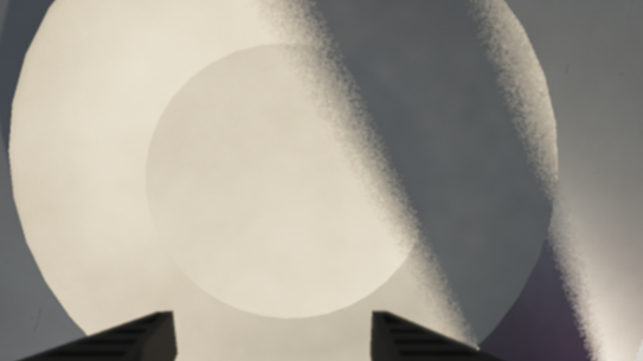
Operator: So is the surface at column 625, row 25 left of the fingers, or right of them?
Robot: right
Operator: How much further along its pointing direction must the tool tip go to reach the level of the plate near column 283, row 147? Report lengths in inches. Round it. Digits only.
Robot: 5
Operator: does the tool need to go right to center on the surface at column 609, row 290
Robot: yes
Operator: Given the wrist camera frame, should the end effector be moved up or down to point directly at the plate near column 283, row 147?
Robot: up
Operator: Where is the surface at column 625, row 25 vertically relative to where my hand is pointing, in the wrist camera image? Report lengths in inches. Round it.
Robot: up 3
